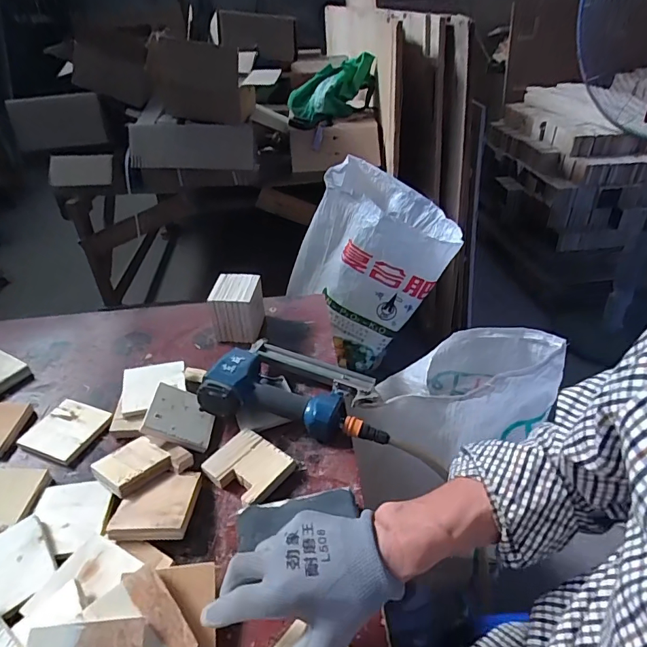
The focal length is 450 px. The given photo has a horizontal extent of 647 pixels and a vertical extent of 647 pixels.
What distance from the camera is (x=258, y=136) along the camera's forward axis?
1.685 meters

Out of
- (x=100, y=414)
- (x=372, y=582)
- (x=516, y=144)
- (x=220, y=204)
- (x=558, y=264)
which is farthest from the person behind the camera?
(x=516, y=144)

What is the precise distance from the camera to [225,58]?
119.3 cm

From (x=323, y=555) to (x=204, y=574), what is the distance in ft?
0.553

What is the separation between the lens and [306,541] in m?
0.378

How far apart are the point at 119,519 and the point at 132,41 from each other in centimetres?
127.0

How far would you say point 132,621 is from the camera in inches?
15.42

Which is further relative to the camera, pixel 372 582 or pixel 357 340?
pixel 357 340

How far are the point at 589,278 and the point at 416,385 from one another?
138.5cm

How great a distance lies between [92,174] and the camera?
1.354 metres

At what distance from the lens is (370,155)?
154.2 centimetres

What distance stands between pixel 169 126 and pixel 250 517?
4.058 ft

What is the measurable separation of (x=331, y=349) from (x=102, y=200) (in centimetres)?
121.3

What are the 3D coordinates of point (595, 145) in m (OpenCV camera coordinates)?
(1.156, -0.755, 1.905)

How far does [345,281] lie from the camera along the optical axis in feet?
3.989

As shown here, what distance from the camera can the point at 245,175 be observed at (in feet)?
4.765

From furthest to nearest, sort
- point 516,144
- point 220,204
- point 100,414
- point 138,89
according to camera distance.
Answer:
1. point 516,144
2. point 220,204
3. point 138,89
4. point 100,414

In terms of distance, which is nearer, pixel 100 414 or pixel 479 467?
pixel 479 467

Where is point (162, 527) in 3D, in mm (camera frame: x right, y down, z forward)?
(-175, 223, 490)

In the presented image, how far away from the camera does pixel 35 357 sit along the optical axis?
0.771 m

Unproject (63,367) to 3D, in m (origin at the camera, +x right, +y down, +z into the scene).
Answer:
(-0.436, 0.074, 0.752)

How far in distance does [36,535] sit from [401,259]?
92.2 cm

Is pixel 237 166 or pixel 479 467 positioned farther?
pixel 237 166
